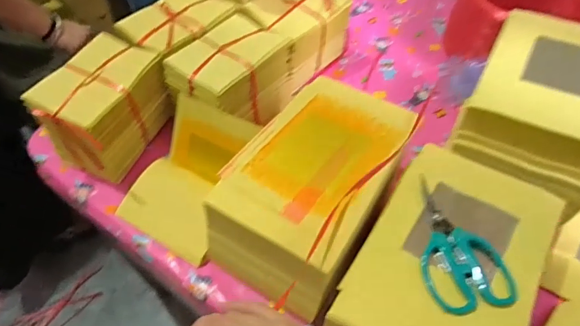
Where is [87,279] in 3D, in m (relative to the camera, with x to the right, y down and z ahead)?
(-0.656, 0.376, 1.213)

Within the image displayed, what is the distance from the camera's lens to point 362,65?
0.769 m

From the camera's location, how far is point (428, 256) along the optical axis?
1.350 feet

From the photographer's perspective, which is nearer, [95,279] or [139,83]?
[139,83]

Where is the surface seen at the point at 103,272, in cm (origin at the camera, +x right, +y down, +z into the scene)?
(-60.4, 35.7, 122.2)

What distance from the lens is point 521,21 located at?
1.816 feet

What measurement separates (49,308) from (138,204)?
87.4cm

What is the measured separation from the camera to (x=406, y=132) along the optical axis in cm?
48.6

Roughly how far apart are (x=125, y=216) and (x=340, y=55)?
489 mm

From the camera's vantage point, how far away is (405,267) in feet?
1.339

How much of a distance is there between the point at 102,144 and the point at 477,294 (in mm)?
487

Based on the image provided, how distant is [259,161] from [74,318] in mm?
1055

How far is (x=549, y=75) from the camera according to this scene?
58.3 centimetres

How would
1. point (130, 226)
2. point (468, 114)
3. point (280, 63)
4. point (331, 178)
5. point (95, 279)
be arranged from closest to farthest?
point (331, 178), point (468, 114), point (130, 226), point (280, 63), point (95, 279)

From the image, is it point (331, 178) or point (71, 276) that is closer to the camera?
point (331, 178)

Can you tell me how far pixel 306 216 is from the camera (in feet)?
1.358

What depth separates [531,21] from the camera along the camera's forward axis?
550mm

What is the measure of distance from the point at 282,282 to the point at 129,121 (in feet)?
1.062

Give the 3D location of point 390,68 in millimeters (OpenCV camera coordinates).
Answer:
(186, -176, 758)

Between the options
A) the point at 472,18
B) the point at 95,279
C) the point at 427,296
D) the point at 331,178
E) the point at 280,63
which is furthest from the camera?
the point at 95,279

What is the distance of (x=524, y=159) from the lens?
0.471 meters

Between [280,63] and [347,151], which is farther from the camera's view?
[280,63]

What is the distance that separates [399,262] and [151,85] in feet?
1.390
